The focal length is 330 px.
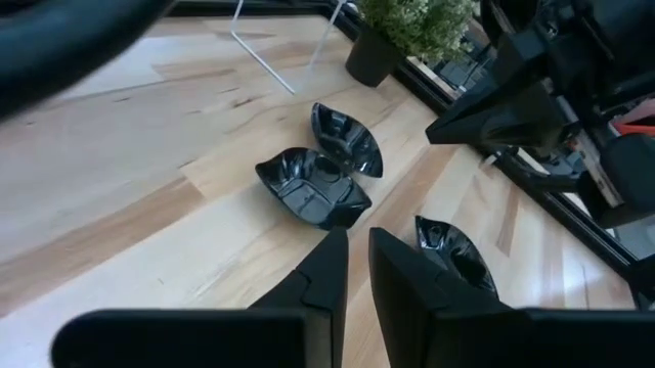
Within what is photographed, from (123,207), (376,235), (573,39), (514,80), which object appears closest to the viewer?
(376,235)

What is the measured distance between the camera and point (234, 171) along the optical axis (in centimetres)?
29.5

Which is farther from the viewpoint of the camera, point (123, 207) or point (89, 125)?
point (89, 125)

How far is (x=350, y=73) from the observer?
54.2 cm

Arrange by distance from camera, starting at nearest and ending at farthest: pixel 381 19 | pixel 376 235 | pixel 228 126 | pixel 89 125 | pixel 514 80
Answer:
pixel 376 235 < pixel 514 80 < pixel 89 125 < pixel 228 126 < pixel 381 19

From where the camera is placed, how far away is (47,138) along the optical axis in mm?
232

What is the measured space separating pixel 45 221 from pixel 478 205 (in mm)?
476

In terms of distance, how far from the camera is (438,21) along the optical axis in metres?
0.43

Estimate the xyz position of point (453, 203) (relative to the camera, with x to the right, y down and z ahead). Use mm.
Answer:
(167, 22, 446)

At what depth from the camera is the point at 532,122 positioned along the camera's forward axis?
8.02 inches

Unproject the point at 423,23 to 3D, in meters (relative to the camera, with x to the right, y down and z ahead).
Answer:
(0.120, -0.211, 0.423)

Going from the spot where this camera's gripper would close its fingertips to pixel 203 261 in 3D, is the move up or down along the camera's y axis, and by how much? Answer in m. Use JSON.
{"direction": "down", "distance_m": 0.033}

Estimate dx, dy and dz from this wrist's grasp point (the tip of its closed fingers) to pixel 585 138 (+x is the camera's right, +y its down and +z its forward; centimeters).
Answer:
(13.3, -4.7, 7.4)

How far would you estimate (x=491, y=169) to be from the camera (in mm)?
584

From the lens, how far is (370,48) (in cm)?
49.8

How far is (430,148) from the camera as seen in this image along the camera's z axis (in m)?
0.52

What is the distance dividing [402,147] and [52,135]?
0.39 m

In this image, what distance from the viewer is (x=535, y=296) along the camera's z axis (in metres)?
0.40

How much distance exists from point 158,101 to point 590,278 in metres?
0.63

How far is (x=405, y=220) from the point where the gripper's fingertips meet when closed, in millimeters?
272

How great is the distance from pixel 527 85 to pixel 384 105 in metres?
0.33

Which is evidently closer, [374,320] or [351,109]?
[374,320]

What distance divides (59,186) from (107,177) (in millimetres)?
28

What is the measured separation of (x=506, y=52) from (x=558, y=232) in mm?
471

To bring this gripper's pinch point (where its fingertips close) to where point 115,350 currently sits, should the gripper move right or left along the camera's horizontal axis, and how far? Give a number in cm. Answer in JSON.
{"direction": "left", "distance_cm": 3.4}

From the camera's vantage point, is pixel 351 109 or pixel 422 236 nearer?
pixel 422 236

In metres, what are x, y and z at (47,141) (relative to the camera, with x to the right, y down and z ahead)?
(-0.199, -0.032, 0.231)
